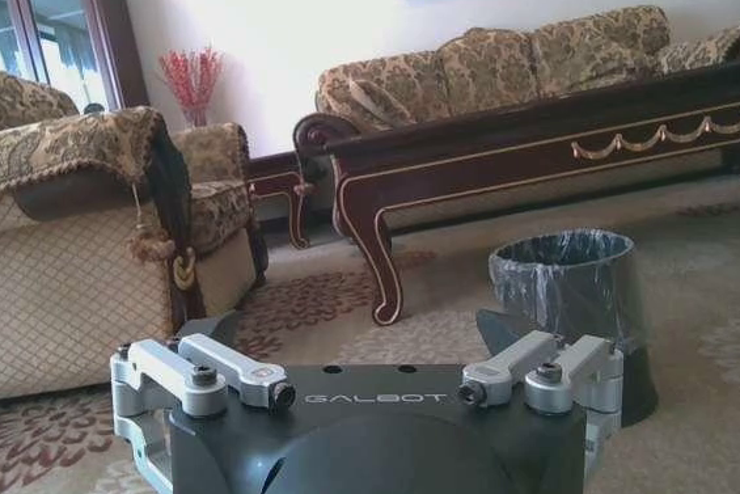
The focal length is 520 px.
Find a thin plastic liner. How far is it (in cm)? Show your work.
Position in the image: (570, 279)
Opposite edges: (503, 306), (639, 286)
Size in the image = √((639 - 503)² + (306 - 286)²) = 137 px
Actual size ≈ 19.8 cm
Depth = focal length × actual size / size in the image = 520 × 19.8 / 137 = 75.2 cm
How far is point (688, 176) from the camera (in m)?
2.412
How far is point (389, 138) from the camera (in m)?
1.257
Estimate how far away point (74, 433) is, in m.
1.102
